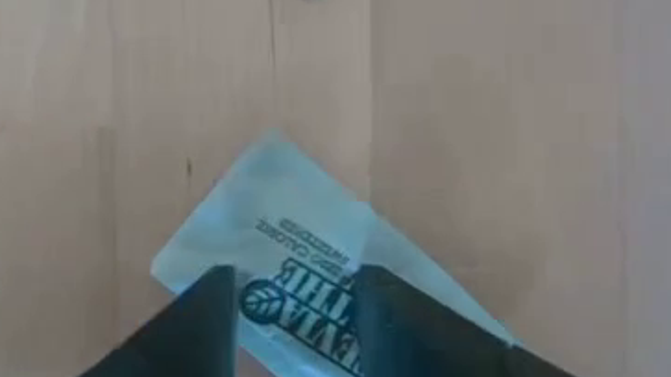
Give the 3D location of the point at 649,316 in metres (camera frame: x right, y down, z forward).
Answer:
(0.055, 0.023, 0.116)

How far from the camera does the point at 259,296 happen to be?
104 mm

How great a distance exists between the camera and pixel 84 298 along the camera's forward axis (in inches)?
3.89

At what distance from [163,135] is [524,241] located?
2.59 inches

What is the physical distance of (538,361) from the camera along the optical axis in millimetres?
75

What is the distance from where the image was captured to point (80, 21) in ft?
0.322

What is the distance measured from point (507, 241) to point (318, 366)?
1.57 inches

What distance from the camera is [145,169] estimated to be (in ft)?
0.330

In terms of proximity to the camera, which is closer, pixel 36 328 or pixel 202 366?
pixel 202 366

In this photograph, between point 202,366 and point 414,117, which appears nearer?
point 202,366

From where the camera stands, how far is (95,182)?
9.9cm

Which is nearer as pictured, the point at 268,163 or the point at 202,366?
the point at 202,366

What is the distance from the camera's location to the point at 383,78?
108mm

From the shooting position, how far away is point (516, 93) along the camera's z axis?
11.2 cm

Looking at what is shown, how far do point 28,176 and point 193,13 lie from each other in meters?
0.040

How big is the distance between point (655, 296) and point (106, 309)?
3.84 inches

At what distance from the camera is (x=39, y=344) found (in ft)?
0.320

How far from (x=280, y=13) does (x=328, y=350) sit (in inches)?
2.32

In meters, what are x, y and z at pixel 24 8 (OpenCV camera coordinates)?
(-0.053, -0.031, 0.097)

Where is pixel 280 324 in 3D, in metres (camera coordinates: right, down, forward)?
(-0.010, 0.024, 0.105)
